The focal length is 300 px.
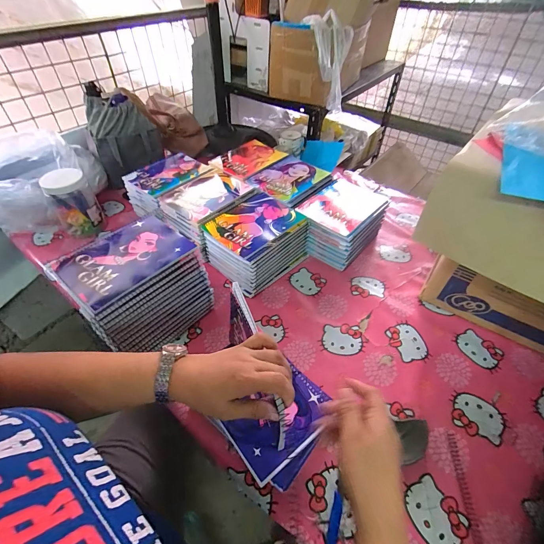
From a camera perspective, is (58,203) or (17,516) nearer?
(17,516)

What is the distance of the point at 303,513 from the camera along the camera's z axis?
16.71 inches

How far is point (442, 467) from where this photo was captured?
0.464m

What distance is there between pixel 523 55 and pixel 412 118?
0.486m

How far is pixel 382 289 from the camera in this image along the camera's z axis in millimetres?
706

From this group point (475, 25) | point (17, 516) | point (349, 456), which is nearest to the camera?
point (17, 516)

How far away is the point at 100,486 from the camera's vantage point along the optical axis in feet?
0.807

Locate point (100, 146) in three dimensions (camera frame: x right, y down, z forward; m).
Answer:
(-0.501, -0.365, 0.886)

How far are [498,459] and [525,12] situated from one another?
5.308 ft

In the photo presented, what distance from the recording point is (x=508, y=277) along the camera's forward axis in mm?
491

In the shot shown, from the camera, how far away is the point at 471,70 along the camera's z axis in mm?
1405

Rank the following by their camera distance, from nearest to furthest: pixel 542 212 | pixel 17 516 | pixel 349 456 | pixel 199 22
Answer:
pixel 17 516
pixel 349 456
pixel 542 212
pixel 199 22

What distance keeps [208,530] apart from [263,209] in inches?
39.41

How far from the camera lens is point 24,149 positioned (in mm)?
802

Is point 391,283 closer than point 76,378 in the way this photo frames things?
No

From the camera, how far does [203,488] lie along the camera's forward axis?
1.007m

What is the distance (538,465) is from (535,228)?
36.0cm

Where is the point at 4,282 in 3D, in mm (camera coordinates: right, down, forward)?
(-789, 30, 898)

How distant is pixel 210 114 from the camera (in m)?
1.314

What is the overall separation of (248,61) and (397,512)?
133.9 cm

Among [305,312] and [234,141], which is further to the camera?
[234,141]

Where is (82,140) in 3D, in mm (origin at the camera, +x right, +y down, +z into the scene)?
(-582, -404, 933)

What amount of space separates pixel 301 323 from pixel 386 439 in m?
0.357
